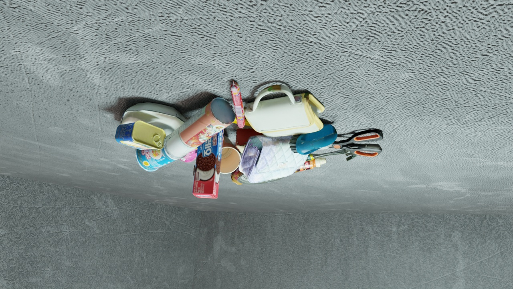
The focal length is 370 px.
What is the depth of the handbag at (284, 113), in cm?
81.6
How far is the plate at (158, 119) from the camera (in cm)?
99.1
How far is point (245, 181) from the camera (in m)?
1.192
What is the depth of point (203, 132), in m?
0.854
